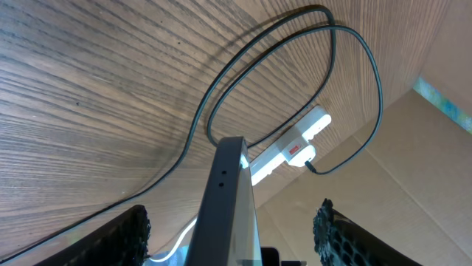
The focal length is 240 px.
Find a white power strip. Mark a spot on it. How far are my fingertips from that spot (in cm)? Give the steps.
Where the fingertips would meet: pixel (234, 218), depth ≈ 9.5 cm
White power strip: pixel (290, 150), depth ≈ 41.1 cm
Ahead = object depth − fingertip depth = 41.1 − 9.5 = 31.6 cm
Right of the fingertips ≈ 9.4 cm
Down from the fingertips ≈ -0.5 cm
Distance = √(ahead² + right² + down²) = √(31.6² + 9.4² + (-0.5)²) = 33.0 cm
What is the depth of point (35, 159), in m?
0.195
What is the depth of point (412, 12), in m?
0.339
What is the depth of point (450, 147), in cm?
62.9
